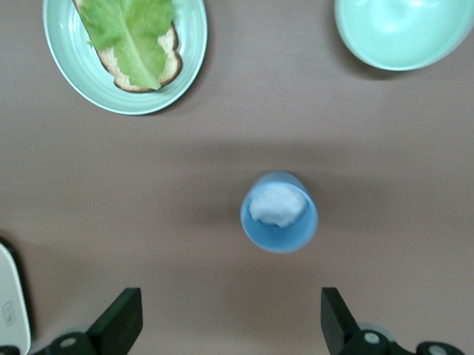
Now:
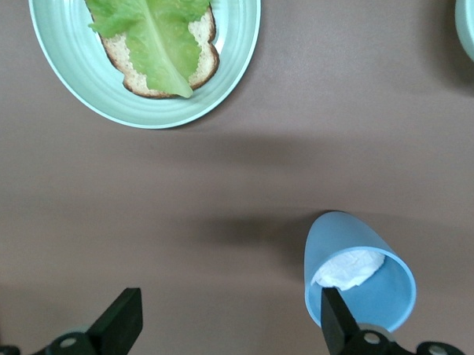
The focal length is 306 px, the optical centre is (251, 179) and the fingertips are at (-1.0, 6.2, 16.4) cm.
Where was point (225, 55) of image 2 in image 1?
[186, 58]
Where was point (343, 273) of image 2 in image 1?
[277, 211]
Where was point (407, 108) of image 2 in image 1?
[321, 91]
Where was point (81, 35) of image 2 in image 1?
[82, 50]
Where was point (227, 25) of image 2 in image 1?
[186, 37]
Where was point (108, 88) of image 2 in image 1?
[103, 87]
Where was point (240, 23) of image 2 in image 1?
[195, 34]
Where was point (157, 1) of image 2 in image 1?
[134, 23]
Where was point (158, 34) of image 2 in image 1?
[135, 46]
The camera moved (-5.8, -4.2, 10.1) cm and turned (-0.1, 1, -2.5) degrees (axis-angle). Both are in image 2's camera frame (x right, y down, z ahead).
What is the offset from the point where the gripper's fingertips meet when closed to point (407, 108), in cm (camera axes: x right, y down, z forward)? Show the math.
Same point in image 1: (321, 91)
Lens distortion: small
Without the rotation = (321, 91) rotated by (0.1, -1, 2.5) degrees = (319, 94)
Shift in x = 319 − 407 = -88 px
Pixels from centre = 319 − 251 = 68 px
Depth = (focal length × move right − pixels from centre × move ahead) ÷ shift = (306 × (-5.8) − 68 × 10.1) ÷ (-88) = (-1774.8 − 686.8) ÷ (-88) = -2461.6 ÷ (-88) = 28.0 cm
Right of the camera = (x − centre x) × depth ÷ focal length = (407 − 251) × 28.0 ÷ 306 = 14.3 cm
Down from the camera = (y − centre y) × depth ÷ focal length = (108 − 179) × 28.0 ÷ 306 = -6.5 cm
From the fingertips = (right, down, depth) − fingertips = (14.3, -6.5, 28.0) − (-1.0, 6.2, 16.4) = (15.3, -12.7, 11.6) cm
If I closed now, would that point be between the fingertips? no
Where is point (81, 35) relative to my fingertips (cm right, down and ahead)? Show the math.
Same point in image 1: (82, 50)
Lens distortion: small
Without the rotation = (82, 50) rotated by (0.1, -1, 2.5) degrees = (81, 41)
Shift in y = 41 − 35 = 6 px, too small to triangulate
Depth by eye ≈ 27.8 cm
Right of the camera ≈ -15.7 cm
Down from the camera ≈ -13.2 cm
From the fingertips = (right, down, depth) − fingertips = (-15.7, -13.2, 27.8) − (-1.0, 6.2, 16.4) = (-14.7, -19.4, 11.4) cm
If I closed now, would that point be between the fingertips? no
